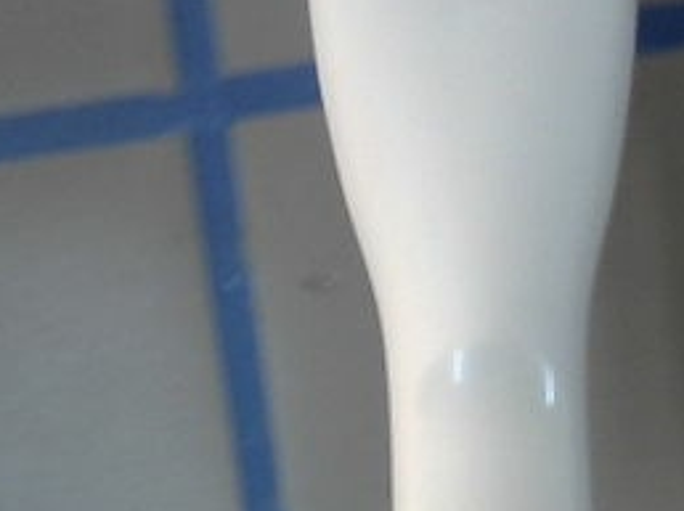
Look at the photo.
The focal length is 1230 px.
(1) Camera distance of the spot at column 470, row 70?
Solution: 15.2 cm.
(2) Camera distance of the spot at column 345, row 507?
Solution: 28.0 cm.
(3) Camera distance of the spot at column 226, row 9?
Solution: 27.4 cm.
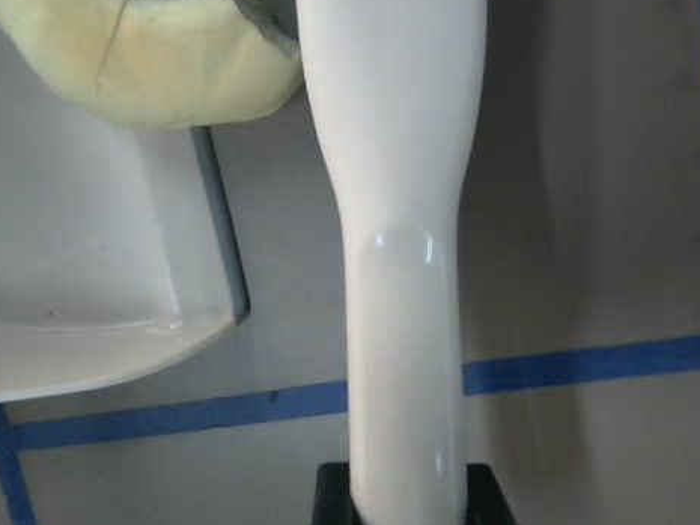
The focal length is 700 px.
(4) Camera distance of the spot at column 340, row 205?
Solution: 15.2 cm.
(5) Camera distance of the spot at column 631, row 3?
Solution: 17.7 cm.
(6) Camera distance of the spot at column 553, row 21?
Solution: 18.1 cm.
